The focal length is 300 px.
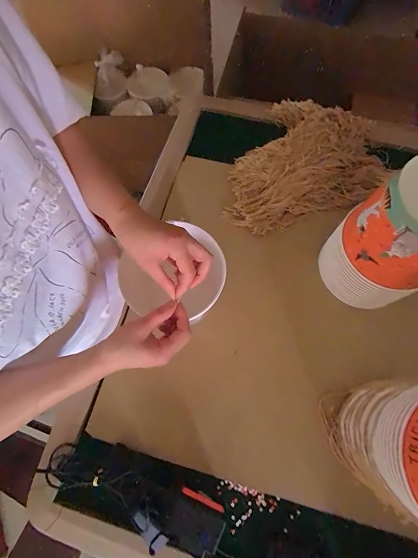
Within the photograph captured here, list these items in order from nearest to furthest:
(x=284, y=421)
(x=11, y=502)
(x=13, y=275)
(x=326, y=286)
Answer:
(x=13, y=275) < (x=284, y=421) < (x=326, y=286) < (x=11, y=502)

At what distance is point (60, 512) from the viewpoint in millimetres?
468

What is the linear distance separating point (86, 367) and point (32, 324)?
0.078 m

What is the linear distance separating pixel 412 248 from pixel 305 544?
0.453m

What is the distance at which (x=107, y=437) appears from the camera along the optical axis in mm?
504

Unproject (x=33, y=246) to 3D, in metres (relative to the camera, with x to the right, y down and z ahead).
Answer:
(-0.177, -0.033, 0.304)

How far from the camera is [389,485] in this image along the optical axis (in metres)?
0.363

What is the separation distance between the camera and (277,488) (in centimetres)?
48.2

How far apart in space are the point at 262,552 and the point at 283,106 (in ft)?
2.762

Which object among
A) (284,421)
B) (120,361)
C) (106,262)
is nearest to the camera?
(120,361)

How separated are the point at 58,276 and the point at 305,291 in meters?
0.447

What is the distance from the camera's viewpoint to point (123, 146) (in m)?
0.811

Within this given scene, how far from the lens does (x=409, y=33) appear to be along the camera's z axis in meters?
0.491

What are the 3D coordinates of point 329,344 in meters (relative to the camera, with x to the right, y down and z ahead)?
(0.224, 0.122, 0.561)

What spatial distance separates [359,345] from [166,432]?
37.2cm

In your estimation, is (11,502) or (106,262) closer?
(106,262)

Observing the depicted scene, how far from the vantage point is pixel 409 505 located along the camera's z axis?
33.8cm

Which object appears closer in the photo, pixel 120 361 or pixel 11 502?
pixel 120 361

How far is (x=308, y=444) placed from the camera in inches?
20.19

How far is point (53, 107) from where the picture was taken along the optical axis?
345 millimetres

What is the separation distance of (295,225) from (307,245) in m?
0.047

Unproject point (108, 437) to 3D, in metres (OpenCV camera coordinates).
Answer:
(-0.168, 0.265, 0.504)
